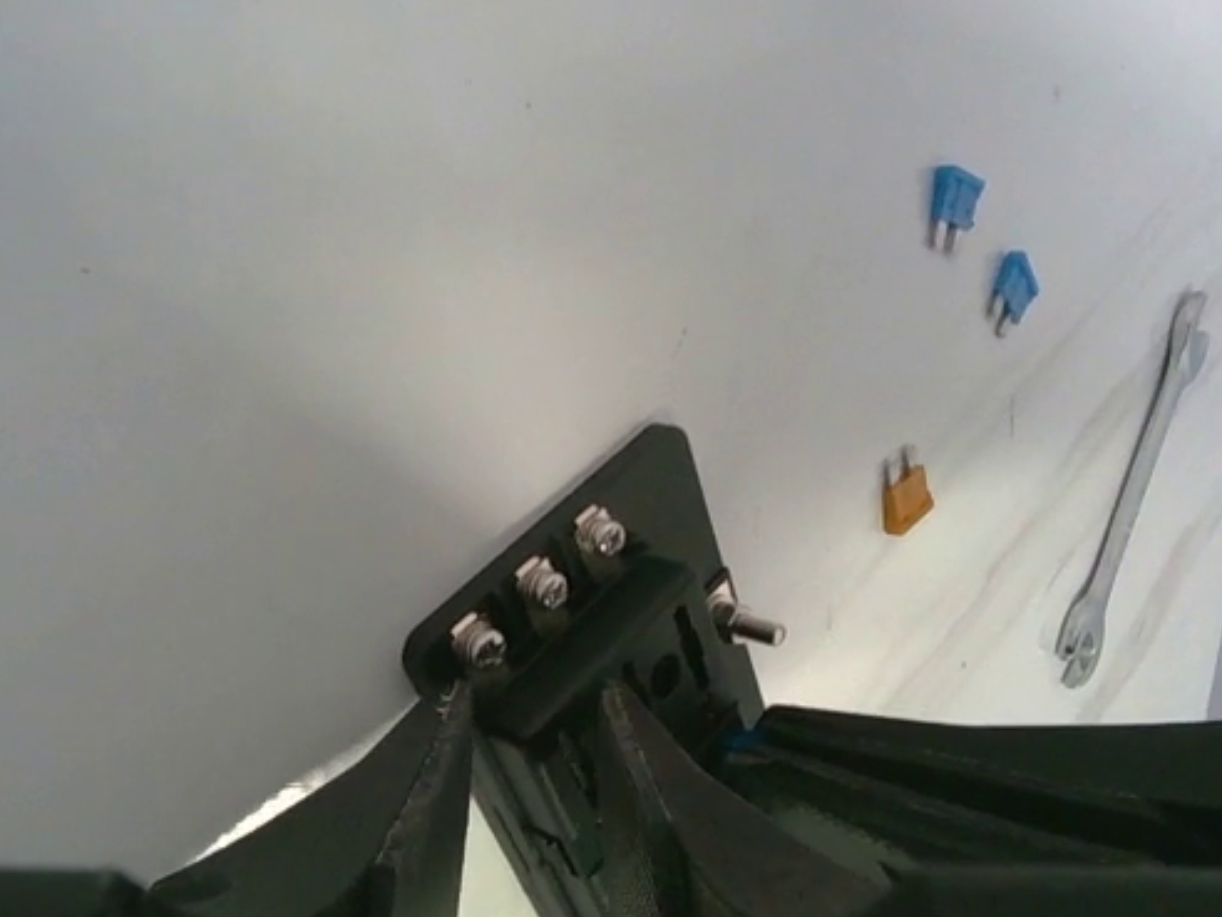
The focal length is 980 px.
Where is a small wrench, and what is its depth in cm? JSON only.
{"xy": [1084, 629], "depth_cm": 37.1}
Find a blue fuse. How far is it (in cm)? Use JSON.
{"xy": [957, 190], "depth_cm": 24.1}
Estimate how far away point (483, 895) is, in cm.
17.6
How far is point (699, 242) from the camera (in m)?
0.182
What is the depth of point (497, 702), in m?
0.157
